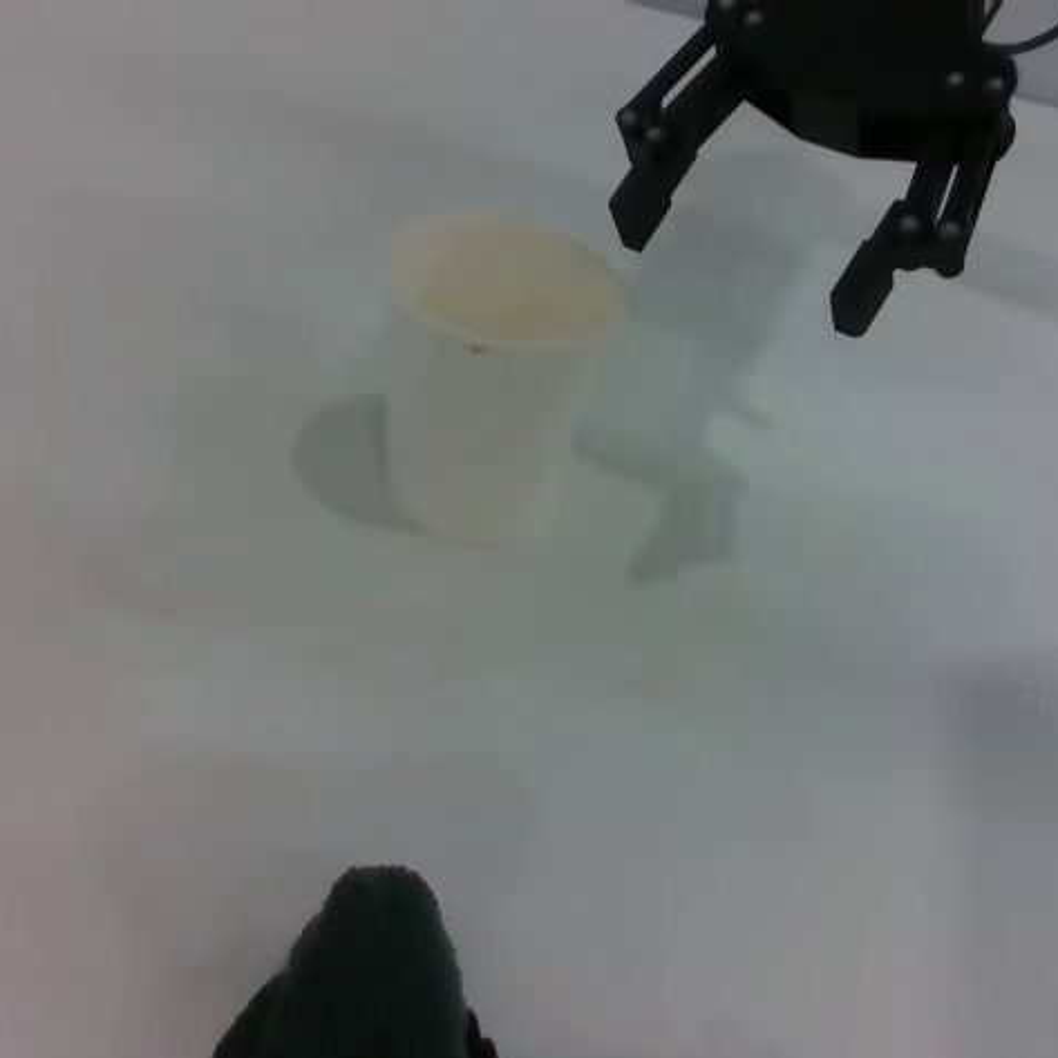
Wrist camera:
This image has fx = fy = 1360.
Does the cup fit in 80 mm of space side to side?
yes
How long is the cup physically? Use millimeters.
99 mm
